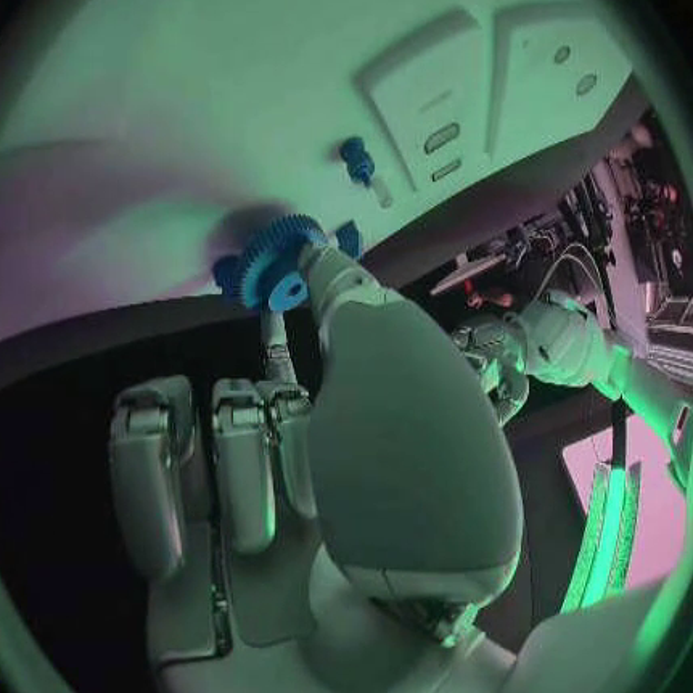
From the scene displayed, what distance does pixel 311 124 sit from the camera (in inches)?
2.87

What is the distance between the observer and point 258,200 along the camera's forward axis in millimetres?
100

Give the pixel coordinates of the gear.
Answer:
(278, 264)

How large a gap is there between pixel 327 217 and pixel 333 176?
0.131 ft

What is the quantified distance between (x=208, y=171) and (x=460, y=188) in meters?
0.21

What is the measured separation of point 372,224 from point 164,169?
0.554 ft

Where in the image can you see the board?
[159,87]

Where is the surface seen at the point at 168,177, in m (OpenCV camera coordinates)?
(-0.068, -0.054, 0.057)

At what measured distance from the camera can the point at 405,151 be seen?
0.10 meters

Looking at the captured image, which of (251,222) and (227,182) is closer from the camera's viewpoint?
(227,182)

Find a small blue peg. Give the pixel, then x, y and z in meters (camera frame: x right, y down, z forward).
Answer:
(362, 161), at (0.009, -0.073, 0.093)

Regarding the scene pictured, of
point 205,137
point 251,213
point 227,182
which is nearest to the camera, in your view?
point 205,137

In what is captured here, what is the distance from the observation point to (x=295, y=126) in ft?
0.23

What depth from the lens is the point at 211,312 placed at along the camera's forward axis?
0.723 feet

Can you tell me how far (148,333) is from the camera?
0.17 metres

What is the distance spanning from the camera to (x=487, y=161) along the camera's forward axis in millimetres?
136

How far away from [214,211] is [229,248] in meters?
0.04

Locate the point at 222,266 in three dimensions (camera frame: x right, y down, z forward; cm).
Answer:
(-8.3, -4.5, 12.9)

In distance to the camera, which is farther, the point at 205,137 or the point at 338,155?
the point at 338,155

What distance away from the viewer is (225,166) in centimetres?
7.0
